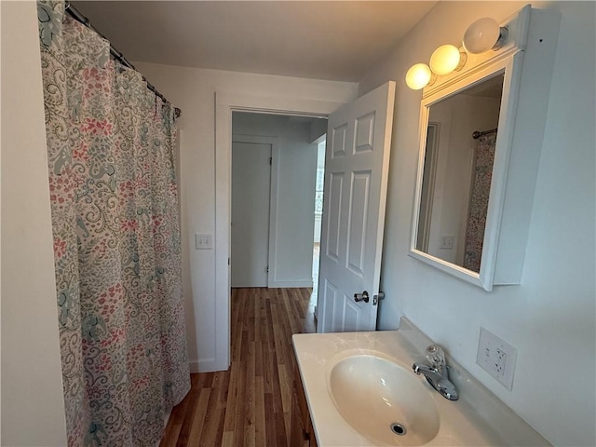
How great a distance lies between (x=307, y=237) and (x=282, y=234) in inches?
14.2

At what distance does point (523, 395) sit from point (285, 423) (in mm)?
1419

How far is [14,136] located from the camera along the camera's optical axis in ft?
1.54

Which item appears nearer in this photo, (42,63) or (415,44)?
(42,63)

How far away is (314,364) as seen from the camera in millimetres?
1012

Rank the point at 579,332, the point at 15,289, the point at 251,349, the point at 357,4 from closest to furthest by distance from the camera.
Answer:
1. the point at 15,289
2. the point at 579,332
3. the point at 357,4
4. the point at 251,349

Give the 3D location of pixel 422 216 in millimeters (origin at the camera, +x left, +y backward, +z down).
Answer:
(-519, -1132, -29)

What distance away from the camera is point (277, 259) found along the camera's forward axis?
3.78 metres

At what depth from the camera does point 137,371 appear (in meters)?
1.26

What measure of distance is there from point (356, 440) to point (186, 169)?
1759mm

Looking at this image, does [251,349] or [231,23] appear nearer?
[231,23]

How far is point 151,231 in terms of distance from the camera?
1333mm

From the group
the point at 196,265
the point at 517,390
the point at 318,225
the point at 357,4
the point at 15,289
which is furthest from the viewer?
the point at 318,225

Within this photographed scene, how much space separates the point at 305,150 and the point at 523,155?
305 cm

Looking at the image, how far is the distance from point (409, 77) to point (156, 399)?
77.4 inches

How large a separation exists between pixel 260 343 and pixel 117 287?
1.81 metres

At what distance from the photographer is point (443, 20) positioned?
108cm

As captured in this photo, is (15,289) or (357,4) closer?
(15,289)

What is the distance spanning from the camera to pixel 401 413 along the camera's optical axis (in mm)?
960

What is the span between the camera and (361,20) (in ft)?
4.06

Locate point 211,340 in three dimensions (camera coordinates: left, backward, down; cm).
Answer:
(66, -208, 90)

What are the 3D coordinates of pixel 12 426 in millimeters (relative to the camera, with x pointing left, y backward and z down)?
(493, -469, 350)

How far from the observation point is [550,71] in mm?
667
